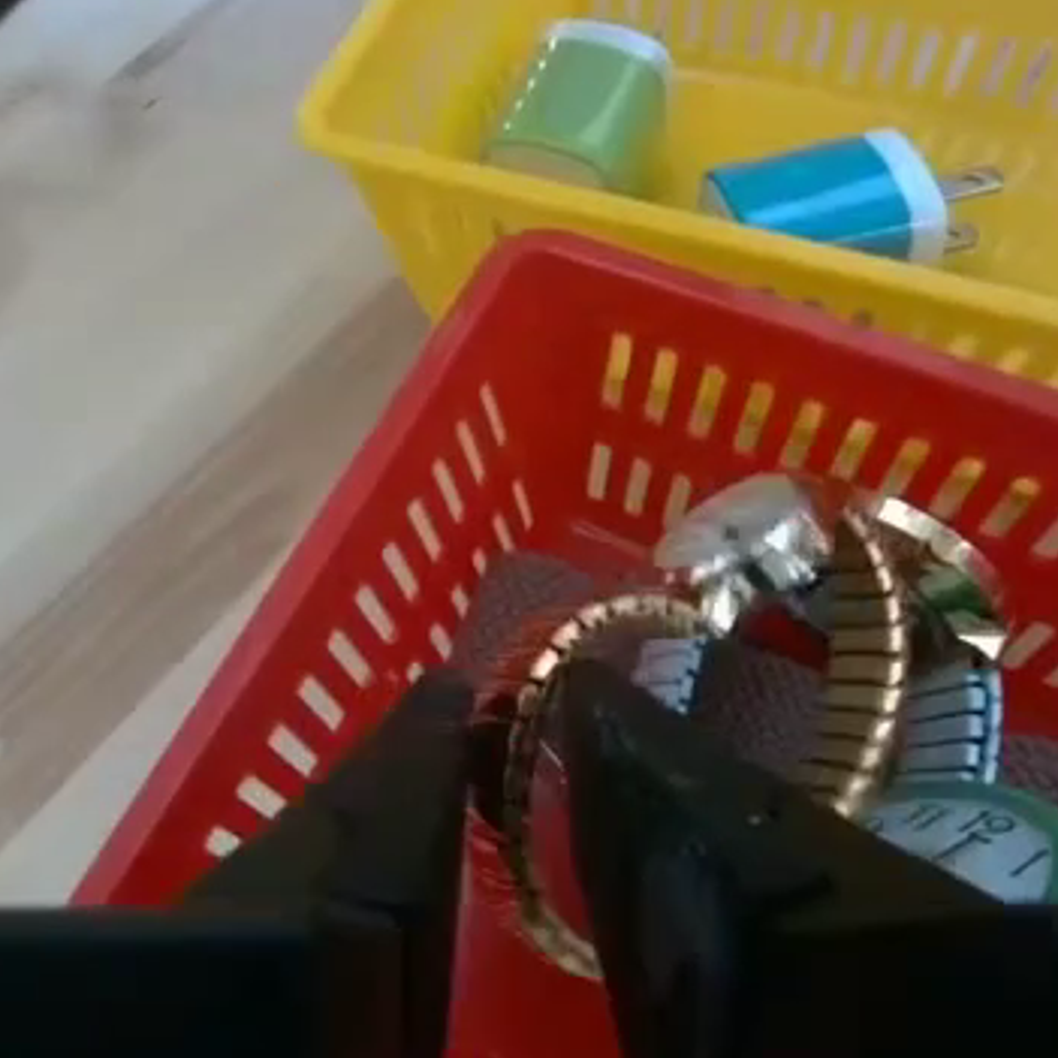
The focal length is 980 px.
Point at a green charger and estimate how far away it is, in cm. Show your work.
Position in the image: (577, 113)
Endpoints: (522, 87), (663, 119)
Apparent span = √((663 - 522)² + (119 - 87)²) = 145 px
Physical span ≈ 2.9 cm
Distance = focal length · physical span / apparent span = 980 · 2.9 / 145 = 19.6 cm
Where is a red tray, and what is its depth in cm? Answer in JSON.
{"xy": [369, 634], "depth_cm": 13.3}
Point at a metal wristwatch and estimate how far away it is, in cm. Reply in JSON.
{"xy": [860, 658], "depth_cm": 11.6}
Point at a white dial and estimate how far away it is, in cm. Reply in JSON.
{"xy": [984, 848], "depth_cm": 10.0}
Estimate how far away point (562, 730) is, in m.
0.103
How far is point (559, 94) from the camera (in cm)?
18.5
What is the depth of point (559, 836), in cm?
10.2
